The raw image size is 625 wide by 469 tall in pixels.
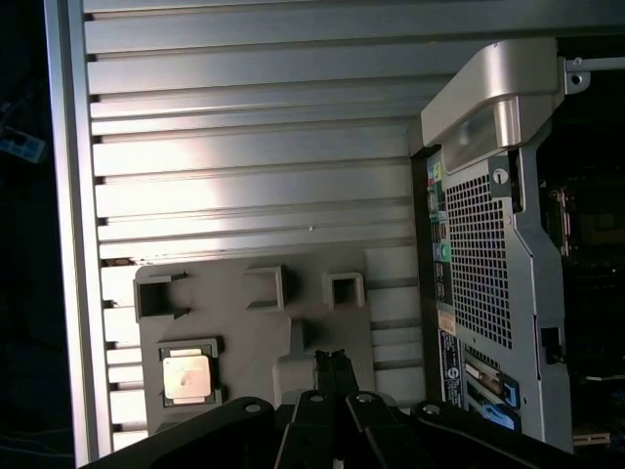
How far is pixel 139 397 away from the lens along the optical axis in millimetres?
370

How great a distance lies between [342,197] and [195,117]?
0.529 ft

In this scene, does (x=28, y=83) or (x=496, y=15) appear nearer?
(x=496, y=15)

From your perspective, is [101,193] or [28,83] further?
[28,83]

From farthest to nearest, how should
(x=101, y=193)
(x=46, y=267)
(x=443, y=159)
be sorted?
1. (x=46, y=267)
2. (x=101, y=193)
3. (x=443, y=159)

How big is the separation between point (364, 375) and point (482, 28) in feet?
1.169

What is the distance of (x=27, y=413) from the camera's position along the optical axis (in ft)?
3.905

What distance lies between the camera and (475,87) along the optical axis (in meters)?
0.226

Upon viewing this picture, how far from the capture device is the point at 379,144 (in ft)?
1.231

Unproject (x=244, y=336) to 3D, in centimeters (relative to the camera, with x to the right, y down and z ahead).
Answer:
(-6.2, 9.0, 36.7)

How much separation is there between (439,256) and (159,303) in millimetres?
260

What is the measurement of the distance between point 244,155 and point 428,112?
17.2cm

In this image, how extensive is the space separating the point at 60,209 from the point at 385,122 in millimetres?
324

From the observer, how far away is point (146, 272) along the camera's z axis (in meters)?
0.366

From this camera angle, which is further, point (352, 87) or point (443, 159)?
point (352, 87)

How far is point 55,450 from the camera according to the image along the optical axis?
1195 mm

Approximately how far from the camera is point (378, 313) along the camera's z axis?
1.230 ft

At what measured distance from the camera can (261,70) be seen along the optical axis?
373 mm

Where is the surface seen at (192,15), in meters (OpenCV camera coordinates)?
(-0.114, -0.220, 0.372)

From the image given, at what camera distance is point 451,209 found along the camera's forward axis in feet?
1.020

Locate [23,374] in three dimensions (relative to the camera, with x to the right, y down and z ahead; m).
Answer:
(-0.889, 0.412, 1.186)

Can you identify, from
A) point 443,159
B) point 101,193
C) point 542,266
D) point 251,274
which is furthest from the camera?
point 101,193

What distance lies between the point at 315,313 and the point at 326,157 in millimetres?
149
